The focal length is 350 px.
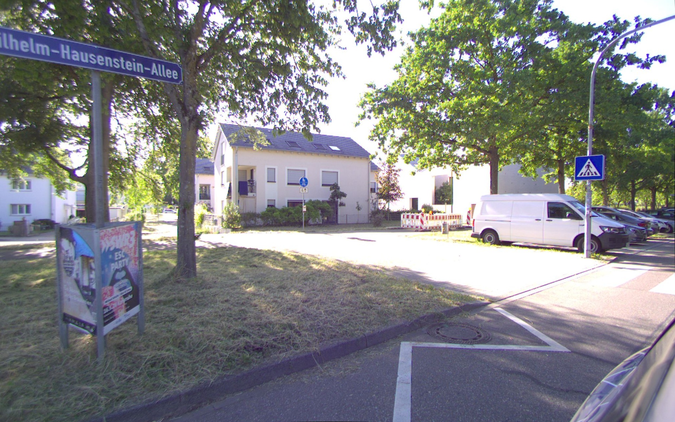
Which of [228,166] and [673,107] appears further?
[673,107]

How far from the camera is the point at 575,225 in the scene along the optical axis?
12.1 meters

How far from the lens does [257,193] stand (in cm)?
3197

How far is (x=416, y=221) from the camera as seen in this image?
25761mm

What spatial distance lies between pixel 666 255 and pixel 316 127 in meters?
12.1

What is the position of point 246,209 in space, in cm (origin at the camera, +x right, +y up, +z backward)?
(-782, -20, -3157)

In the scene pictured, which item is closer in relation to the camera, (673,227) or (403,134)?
(403,134)

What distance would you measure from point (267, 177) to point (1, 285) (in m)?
27.1

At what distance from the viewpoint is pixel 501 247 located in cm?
1281

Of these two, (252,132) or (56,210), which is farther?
(56,210)

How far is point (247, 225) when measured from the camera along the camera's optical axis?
95.6 feet

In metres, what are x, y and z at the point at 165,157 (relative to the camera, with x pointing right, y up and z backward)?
(-9.19, 2.60, -19.12)

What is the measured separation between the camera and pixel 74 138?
55.1 ft

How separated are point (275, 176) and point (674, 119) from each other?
49474 millimetres

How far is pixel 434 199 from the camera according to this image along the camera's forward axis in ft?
177

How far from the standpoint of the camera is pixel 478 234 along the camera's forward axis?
48.6 ft

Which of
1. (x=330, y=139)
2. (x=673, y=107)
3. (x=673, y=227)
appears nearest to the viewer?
(x=673, y=227)

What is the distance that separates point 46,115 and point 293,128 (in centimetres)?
1238

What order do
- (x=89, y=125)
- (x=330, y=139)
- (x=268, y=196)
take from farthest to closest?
(x=330, y=139) → (x=268, y=196) → (x=89, y=125)

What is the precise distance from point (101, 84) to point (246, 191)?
28.7 metres

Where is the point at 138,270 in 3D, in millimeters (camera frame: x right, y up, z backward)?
(-3753, -1187, -6736)

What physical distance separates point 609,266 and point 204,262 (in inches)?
409

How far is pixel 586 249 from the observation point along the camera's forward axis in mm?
11389
